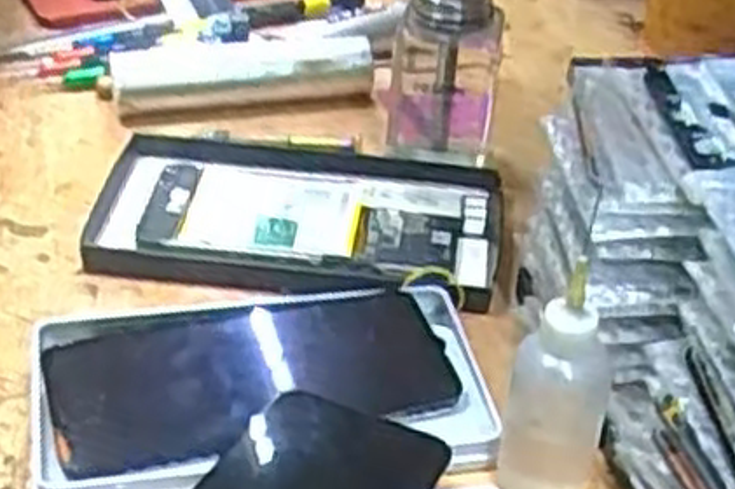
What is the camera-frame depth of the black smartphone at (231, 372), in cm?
50.2
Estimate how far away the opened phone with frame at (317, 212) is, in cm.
59.6
